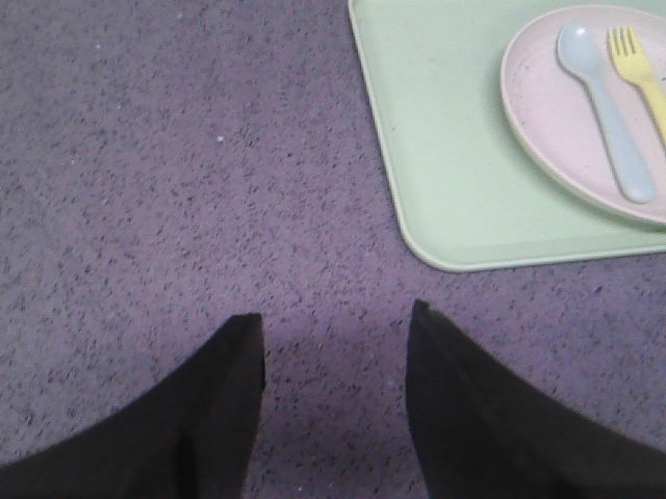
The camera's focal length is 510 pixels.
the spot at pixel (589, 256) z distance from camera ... 31.5 cm
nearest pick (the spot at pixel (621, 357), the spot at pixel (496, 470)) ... The spot at pixel (496, 470)
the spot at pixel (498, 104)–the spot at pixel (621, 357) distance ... 19.1 cm
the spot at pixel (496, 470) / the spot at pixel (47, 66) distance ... 40.0 cm
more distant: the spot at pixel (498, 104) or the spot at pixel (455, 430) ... The spot at pixel (498, 104)
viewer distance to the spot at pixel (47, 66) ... 36.6 cm
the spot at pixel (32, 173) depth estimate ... 32.4 cm
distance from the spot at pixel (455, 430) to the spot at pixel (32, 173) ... 32.4 cm
